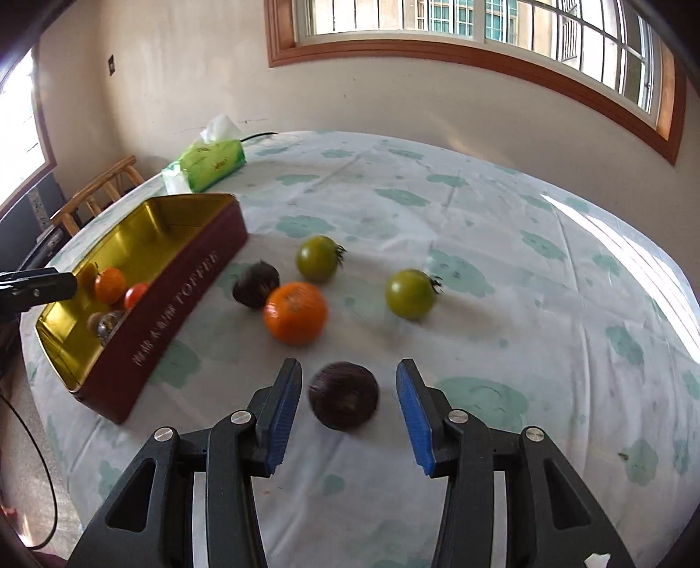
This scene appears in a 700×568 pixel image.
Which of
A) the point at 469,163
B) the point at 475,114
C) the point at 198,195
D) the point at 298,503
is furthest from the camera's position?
the point at 475,114

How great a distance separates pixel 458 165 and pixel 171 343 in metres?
0.485

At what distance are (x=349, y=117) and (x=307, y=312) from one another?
3.015ft

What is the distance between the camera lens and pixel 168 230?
0.298 metres

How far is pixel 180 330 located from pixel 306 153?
15.80 inches

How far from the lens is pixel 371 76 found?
66.8cm

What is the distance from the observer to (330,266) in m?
0.207

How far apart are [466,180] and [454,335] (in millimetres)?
297

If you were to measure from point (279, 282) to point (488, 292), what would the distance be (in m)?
0.178

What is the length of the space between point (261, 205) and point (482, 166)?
1.278 feet

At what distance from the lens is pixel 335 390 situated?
5.21 inches

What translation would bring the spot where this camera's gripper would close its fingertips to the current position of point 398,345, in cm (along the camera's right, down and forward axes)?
(3.4, -0.3, 5.2)

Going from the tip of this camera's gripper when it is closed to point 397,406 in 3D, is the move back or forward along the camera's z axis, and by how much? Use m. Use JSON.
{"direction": "forward", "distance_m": 0.023}

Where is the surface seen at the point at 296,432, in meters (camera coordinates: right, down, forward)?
(-0.031, 0.080, 0.143)

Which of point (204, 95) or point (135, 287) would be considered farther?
point (204, 95)

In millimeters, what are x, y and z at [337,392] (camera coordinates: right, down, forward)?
(-6, 49, 132)

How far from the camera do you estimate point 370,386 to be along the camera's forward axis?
0.450 feet

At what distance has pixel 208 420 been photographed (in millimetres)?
145

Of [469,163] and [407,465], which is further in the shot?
[469,163]

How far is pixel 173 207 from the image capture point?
0.279 meters

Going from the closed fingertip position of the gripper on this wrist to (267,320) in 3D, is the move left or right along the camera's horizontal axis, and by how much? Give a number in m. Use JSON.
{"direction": "left", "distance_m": 0.054}

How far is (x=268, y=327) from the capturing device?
170 millimetres

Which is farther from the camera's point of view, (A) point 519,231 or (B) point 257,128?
(B) point 257,128

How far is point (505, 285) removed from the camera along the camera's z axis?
8.49 inches

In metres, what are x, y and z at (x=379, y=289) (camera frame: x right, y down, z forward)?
(0.025, -0.007, 0.217)

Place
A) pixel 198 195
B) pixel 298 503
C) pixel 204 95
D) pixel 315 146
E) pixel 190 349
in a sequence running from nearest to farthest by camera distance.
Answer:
pixel 298 503 < pixel 190 349 < pixel 198 195 < pixel 315 146 < pixel 204 95

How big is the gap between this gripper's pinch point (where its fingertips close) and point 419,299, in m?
0.075
